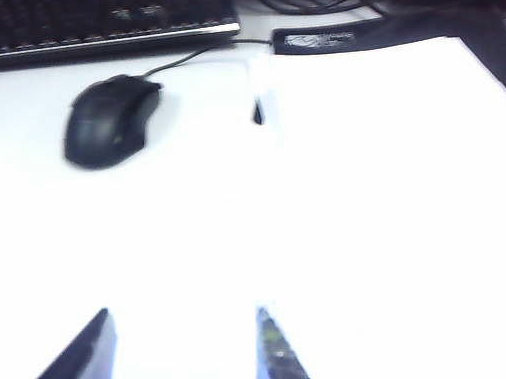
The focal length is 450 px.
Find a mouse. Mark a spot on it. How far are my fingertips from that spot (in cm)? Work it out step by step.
Where the fingertips would meet: pixel (183, 314), depth ≈ 9.6 cm
Mouse: pixel (113, 110), depth ≈ 36.0 cm
Forward = object depth - fingertip depth = 36.0 - 9.6 = 26.4 cm
Right of the fingertips ≈ -8.1 cm
Down from the fingertips ≈ -5.9 cm
Distance = √(forward² + right² + down²) = √(26.4² + (-8.1)² + (-5.9)²) = 28.2 cm
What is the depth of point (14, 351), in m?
0.232
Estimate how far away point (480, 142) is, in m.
0.352
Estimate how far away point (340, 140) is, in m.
0.362
